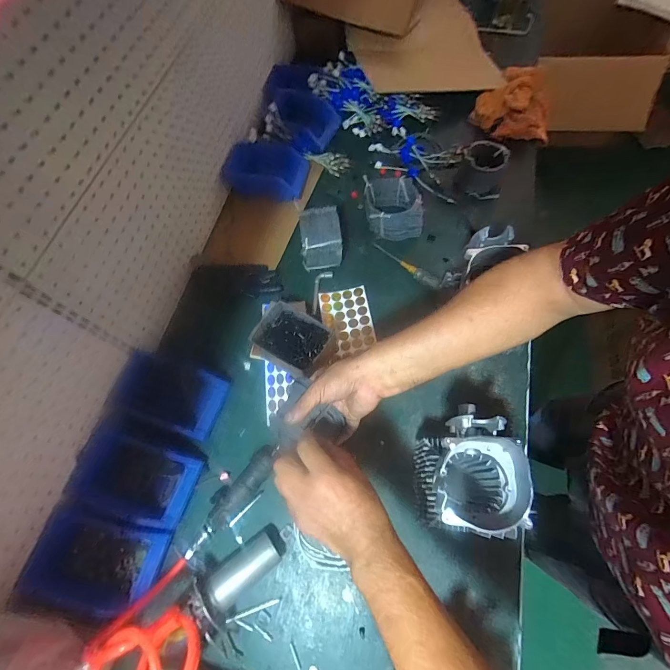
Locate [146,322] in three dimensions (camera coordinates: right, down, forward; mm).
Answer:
(-371, -25, 682)

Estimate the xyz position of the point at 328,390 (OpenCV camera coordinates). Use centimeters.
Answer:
(-0.9, 7.0, 43.5)

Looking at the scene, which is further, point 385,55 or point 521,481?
point 385,55

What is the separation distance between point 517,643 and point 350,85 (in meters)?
1.236

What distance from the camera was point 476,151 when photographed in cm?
83.9

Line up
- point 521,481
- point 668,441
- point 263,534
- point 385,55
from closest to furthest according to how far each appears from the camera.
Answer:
point 668,441, point 521,481, point 263,534, point 385,55

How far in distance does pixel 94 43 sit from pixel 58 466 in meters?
0.616

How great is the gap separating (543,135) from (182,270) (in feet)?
3.194

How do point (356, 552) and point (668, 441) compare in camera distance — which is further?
point (356, 552)

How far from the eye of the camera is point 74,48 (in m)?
0.439

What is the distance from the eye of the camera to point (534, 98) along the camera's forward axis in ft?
3.114

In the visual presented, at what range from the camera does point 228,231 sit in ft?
2.811

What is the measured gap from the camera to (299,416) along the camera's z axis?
1.447 feet

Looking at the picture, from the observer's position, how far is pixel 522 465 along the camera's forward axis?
1.470 feet

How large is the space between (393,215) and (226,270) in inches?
15.27

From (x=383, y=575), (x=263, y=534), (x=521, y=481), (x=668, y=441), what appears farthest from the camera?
(x=263, y=534)

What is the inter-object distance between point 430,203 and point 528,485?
2.160 feet

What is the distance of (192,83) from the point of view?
0.662 m

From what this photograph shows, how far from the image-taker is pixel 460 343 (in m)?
0.399

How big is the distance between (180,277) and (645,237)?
0.758 metres

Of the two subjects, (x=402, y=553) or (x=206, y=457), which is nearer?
(x=402, y=553)

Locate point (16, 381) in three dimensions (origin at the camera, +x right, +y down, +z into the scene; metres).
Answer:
(-0.425, 0.063, 0.462)

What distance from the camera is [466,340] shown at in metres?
0.397
